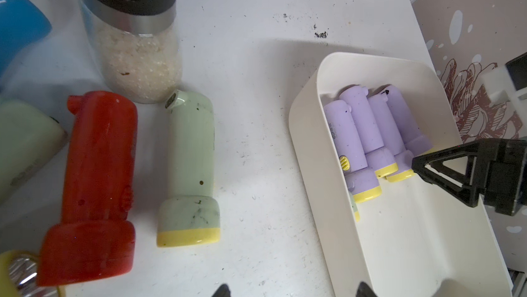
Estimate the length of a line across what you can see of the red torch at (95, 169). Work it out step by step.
True span ≈ 11.8 cm
Opposite edges: (83, 281), (104, 91)
Span in the image = √((104 - 83)² + (281 - 91)²) = 191 px
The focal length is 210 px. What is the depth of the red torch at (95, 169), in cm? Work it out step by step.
Distance = focal length · true span / span in the image = 210 · 11.8 / 191 = 13.0 cm
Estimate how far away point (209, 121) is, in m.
0.186
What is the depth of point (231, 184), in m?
0.216
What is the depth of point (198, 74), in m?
0.222
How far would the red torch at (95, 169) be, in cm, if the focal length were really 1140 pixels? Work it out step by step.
Distance = focal length · true span / span in the image = 1140 · 11.8 / 191 = 70.4 cm
